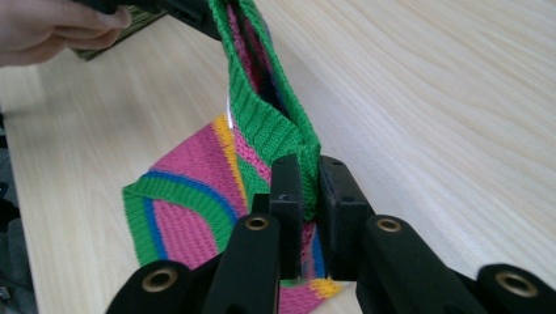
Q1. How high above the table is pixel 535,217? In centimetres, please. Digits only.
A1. 0.0

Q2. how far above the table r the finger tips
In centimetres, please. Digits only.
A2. 9.9

